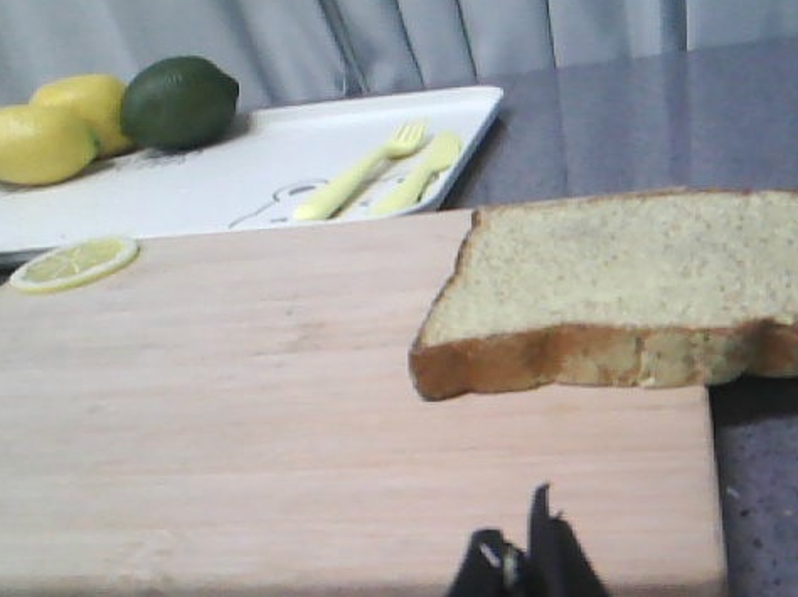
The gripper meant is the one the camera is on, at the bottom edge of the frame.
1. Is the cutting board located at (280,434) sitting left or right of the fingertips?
Left for the cutting board located at (280,434).
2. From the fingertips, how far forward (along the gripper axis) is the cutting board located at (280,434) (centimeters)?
About 13.2 centimeters, forward only.
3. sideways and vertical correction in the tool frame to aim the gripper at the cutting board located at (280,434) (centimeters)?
Go 7.4 centimeters left and 3.9 centimeters down.
